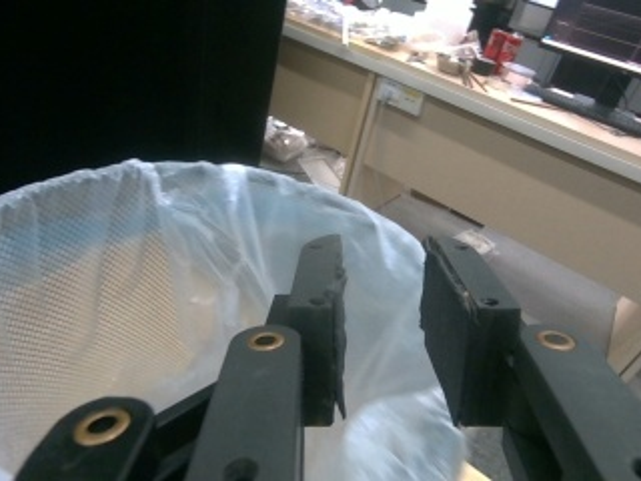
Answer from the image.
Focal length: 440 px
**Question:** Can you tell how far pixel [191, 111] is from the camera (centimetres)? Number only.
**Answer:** 118.7

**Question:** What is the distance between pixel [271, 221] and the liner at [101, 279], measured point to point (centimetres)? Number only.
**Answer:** 11.2

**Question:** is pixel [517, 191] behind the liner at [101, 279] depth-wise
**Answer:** Yes.

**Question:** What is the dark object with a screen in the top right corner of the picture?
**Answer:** A computer monitor

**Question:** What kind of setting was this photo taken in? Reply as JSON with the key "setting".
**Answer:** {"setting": "an indoor workspace, such as an office or lab"}

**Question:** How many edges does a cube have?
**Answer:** 12 edges

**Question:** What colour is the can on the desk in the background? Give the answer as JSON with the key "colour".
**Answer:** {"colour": "red"}

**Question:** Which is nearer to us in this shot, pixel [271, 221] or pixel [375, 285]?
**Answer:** pixel [375, 285]

